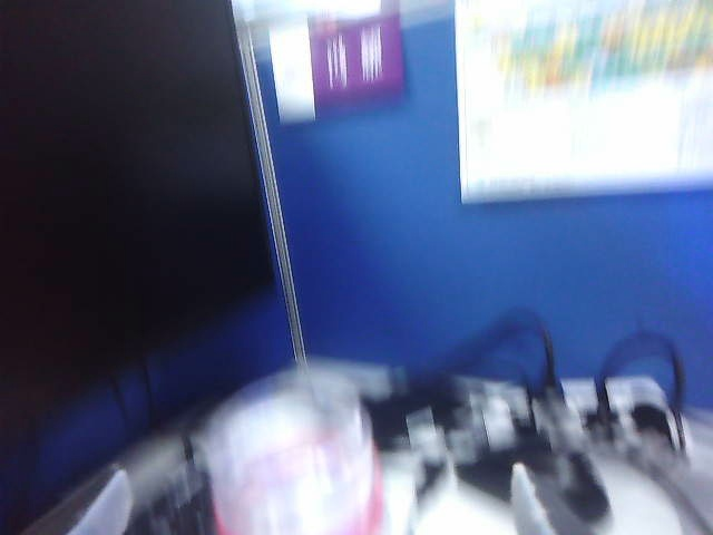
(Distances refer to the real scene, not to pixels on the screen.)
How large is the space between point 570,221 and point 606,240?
0.120 feet

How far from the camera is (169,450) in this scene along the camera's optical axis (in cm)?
50.0

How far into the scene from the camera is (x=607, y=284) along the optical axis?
493 millimetres

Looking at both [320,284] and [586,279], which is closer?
[586,279]

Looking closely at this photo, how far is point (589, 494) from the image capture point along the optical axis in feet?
1.170

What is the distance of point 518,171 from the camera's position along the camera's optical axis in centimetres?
50.5

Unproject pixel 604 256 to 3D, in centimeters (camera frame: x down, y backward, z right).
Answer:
(-1.1, -48.6, 22.8)

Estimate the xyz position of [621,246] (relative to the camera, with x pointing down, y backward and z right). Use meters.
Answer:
(-0.021, -0.476, 0.239)

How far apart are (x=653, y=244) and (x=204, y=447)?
46.5 centimetres

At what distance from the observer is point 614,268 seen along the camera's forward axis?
48.4 cm

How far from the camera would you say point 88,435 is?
46.0cm

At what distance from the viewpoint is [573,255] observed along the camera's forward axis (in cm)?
50.1

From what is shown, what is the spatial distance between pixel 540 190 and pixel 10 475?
52.2 centimetres

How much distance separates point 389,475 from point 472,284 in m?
0.236

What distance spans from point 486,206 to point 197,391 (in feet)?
1.256

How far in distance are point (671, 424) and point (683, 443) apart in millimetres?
21

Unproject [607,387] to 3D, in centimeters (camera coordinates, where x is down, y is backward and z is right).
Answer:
(12.0, -51.4, 24.4)

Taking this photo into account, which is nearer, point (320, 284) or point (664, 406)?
point (664, 406)

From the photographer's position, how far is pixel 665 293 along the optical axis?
0.467 m

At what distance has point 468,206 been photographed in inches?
21.45

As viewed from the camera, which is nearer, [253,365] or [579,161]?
[579,161]
